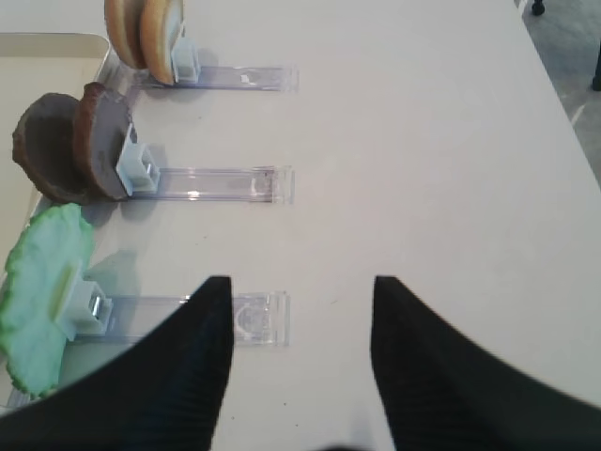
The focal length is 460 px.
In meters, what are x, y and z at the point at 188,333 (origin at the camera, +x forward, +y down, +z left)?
(0.087, 0.023, 0.022)

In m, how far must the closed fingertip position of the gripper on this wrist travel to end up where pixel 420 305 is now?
0.035

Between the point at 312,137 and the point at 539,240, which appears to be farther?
the point at 312,137

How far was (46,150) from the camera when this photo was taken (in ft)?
1.075

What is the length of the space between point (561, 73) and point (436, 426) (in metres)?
2.007

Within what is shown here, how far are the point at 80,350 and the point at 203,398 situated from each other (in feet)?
0.879

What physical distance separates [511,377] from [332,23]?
548 mm

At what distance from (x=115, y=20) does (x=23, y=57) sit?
17.8 centimetres

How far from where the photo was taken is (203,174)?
41.5 centimetres

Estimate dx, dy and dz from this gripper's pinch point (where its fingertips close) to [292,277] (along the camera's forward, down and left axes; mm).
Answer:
(230, 26, 8)

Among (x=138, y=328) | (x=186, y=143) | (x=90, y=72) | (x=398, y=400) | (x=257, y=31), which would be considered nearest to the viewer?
(x=398, y=400)

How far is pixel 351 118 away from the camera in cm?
45.9

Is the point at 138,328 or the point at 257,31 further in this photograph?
the point at 257,31

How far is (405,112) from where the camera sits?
0.465 metres

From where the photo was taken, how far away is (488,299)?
0.342 meters

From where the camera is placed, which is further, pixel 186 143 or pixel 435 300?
pixel 186 143

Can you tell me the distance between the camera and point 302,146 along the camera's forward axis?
17.16 inches

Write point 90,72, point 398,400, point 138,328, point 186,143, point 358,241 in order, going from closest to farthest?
point 398,400, point 138,328, point 358,241, point 186,143, point 90,72

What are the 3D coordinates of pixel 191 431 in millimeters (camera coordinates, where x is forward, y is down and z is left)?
(82, 39, 20)

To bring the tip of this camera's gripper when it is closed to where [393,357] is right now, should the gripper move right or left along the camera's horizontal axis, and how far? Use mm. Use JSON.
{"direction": "right", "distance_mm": 20}

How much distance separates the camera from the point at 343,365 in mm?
312

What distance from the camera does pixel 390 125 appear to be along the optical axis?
452mm

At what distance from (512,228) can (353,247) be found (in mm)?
133

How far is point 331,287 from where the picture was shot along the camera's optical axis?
0.347 meters

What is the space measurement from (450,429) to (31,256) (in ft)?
0.828

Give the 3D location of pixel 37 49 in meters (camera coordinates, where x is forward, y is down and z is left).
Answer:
(0.509, -0.178, 0.293)

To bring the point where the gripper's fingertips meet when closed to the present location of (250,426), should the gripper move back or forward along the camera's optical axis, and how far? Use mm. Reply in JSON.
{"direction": "forward", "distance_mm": 167}
